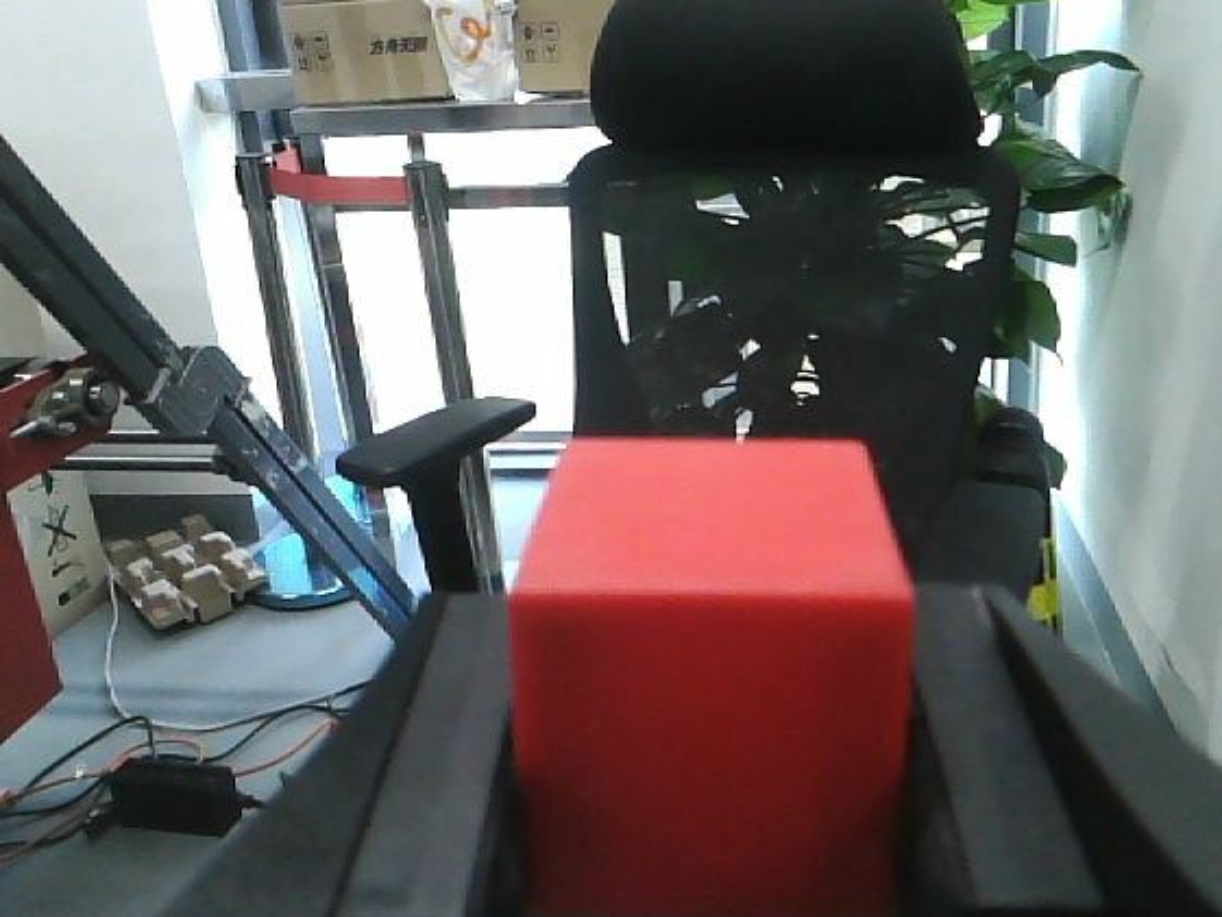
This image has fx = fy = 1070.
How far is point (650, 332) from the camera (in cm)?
113.2
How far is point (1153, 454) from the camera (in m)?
1.490
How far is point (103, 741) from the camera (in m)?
1.707
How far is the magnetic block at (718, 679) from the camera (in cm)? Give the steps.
Physical span: about 3.0 cm
Opposite edges: (512, 678), (910, 681)
Span in the image = sqrt((910 - 512)^2 + (681 - 678)^2) = 398 px
Distance from the camera = focal length * physical span / span in the image = 1070 * 3.0 / 398 = 8.1 cm
